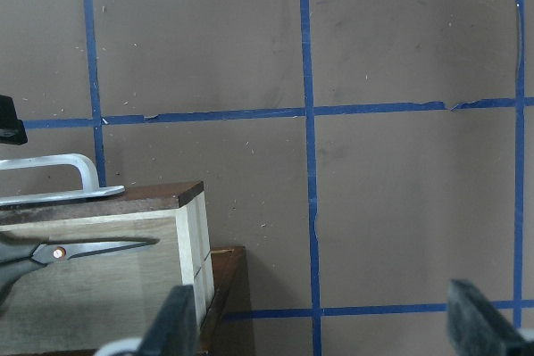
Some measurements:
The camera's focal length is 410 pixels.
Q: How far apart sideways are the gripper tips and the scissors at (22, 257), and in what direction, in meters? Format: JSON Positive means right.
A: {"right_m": -0.213}
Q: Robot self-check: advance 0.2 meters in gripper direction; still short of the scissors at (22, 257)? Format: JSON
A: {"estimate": false}
